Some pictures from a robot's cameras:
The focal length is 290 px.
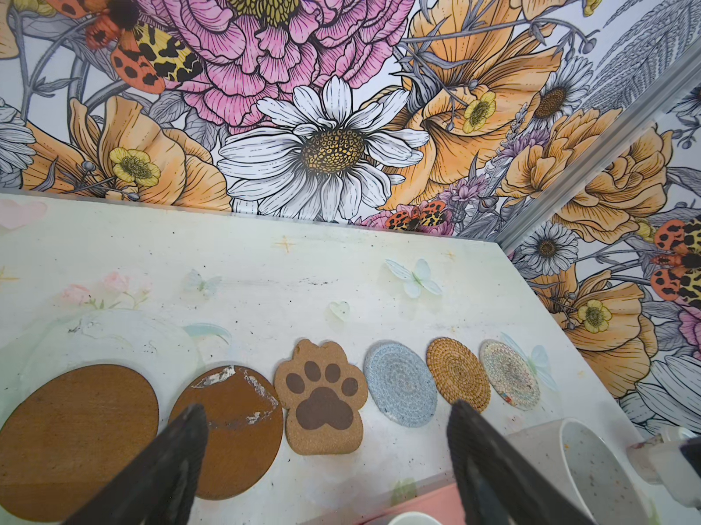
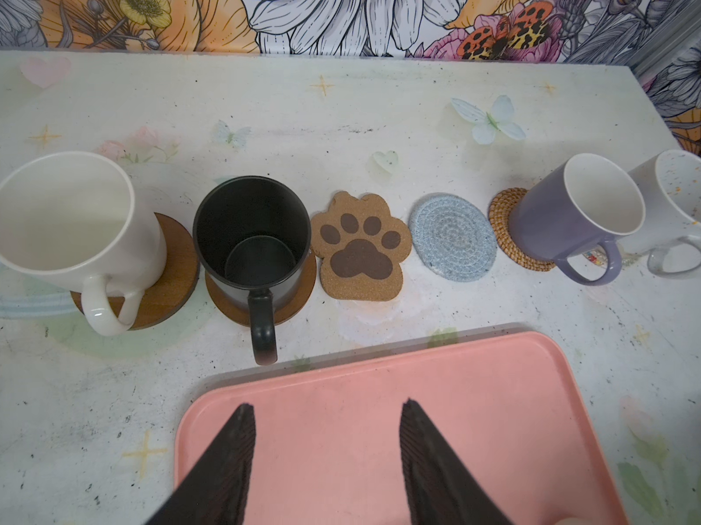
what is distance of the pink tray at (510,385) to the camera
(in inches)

12.4

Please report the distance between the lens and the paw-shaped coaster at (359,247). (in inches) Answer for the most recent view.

12.8

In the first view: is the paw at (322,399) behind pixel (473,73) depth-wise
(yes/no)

no

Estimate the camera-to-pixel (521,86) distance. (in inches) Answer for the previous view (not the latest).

19.4

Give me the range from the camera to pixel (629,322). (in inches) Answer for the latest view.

14.8

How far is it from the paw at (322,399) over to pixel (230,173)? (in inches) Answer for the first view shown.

13.1

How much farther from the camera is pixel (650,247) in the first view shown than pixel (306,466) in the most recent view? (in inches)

13.9

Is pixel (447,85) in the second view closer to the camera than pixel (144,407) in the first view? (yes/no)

no

